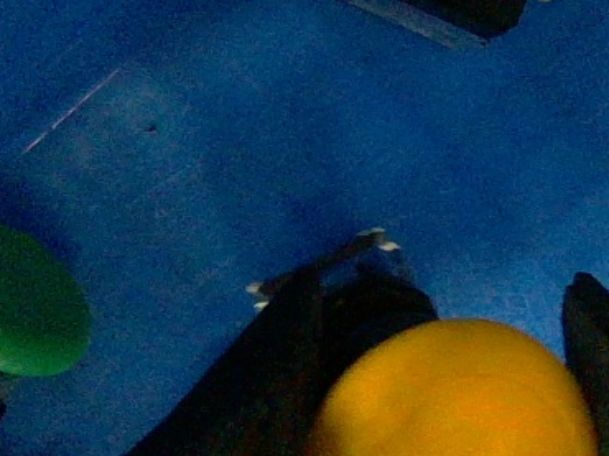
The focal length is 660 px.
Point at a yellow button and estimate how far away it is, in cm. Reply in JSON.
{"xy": [456, 428], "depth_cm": 7.3}
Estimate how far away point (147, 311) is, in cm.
13.8
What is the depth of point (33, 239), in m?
0.131
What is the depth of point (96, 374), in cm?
13.6
